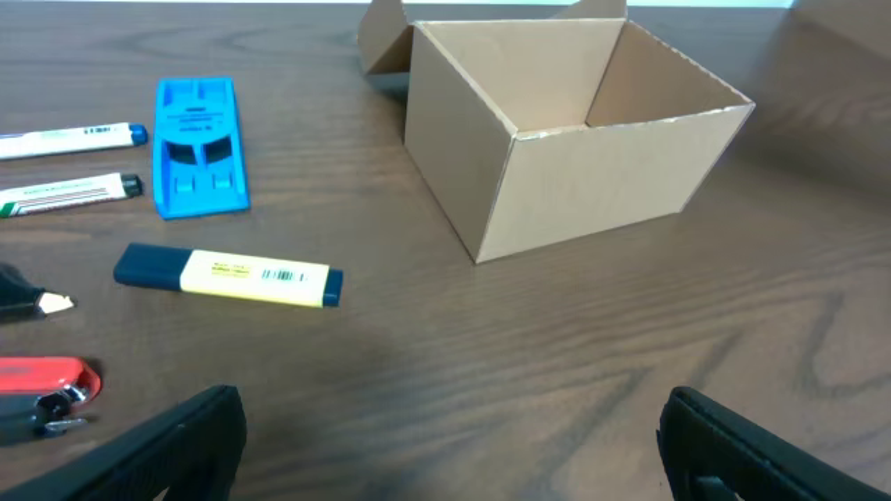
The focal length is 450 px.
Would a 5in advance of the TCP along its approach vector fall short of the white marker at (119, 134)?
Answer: Yes
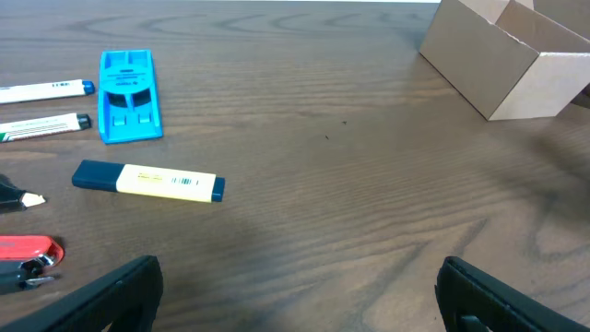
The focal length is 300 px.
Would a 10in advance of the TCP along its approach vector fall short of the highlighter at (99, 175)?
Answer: No
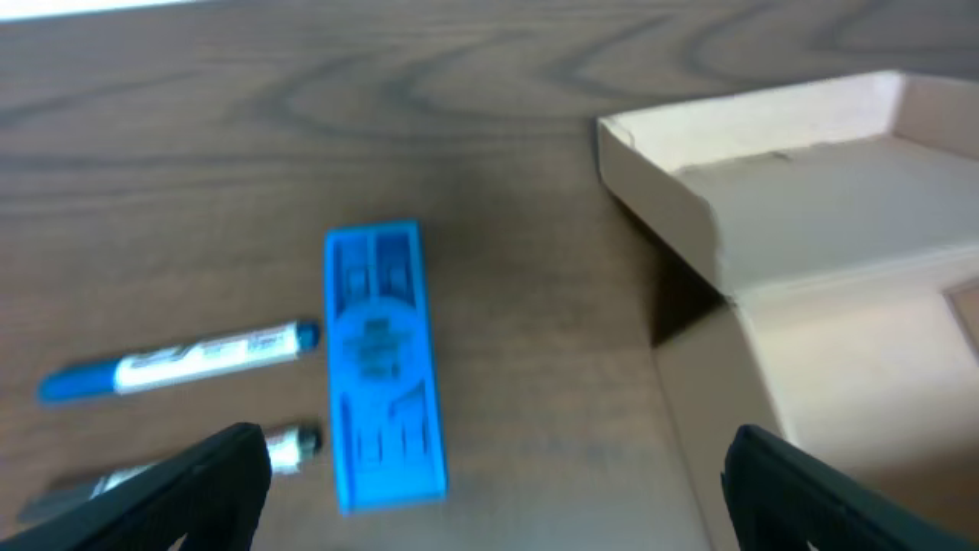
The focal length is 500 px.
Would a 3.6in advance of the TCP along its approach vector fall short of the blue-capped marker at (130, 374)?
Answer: Yes
